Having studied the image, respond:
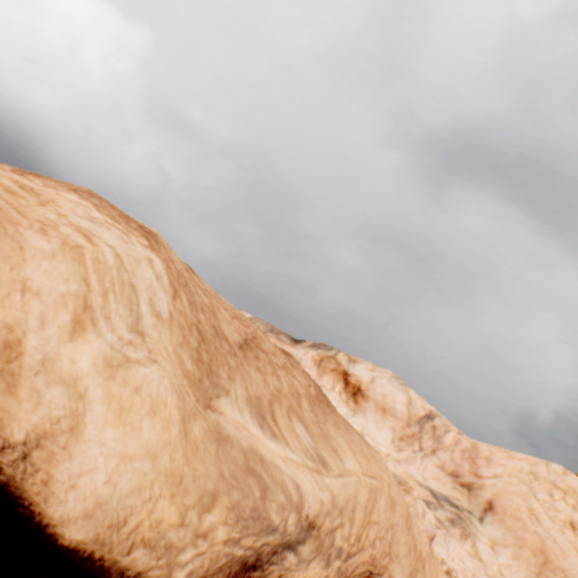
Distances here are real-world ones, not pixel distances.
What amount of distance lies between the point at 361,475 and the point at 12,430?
4486mm

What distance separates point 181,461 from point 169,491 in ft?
0.89

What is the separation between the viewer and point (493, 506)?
2442 cm

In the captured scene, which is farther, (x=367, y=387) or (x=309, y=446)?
(x=367, y=387)

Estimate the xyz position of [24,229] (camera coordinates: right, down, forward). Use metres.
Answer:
(-2.21, -0.50, 4.39)

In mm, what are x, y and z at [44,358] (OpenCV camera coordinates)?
(-1884, 530, 4087)

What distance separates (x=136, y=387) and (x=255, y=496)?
1555 mm

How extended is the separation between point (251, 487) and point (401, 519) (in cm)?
402

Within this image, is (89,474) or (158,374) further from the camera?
(158,374)

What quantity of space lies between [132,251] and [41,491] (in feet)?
7.84

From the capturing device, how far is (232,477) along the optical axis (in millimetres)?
4887

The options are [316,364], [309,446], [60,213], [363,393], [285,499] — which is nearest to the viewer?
[60,213]

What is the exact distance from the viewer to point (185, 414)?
4.75 metres

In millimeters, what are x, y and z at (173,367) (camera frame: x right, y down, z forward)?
(-1098, 748, 5009)

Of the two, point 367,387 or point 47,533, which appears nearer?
point 47,533

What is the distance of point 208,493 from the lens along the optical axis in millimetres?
4562

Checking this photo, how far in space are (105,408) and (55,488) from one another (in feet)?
2.15

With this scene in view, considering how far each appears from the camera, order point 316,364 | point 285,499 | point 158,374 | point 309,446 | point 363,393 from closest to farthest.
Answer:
point 158,374
point 285,499
point 309,446
point 363,393
point 316,364

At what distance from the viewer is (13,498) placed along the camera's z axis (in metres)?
3.80

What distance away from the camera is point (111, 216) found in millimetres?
5661

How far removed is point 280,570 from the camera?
17.3 feet

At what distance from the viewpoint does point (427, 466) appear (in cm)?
2790

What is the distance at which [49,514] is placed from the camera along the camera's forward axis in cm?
385
